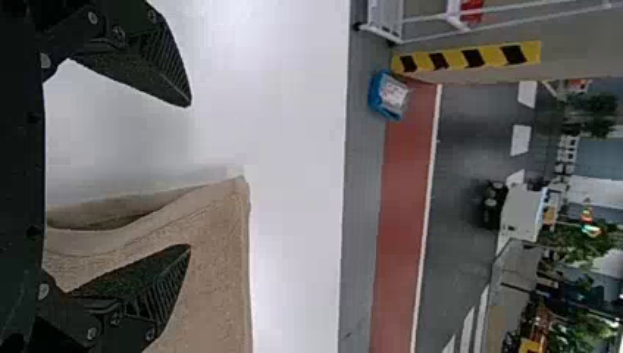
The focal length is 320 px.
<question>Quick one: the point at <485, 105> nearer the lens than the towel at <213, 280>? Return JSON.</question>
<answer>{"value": false}</answer>
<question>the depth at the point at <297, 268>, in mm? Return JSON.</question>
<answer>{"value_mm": 374}</answer>
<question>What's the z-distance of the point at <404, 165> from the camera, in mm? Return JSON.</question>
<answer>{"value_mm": 2383}</answer>
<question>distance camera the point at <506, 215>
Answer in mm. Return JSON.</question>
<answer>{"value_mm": 4249}</answer>
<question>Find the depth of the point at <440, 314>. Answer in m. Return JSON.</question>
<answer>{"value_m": 3.645}</answer>
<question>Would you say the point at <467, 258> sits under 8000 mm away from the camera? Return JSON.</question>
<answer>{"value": true}</answer>
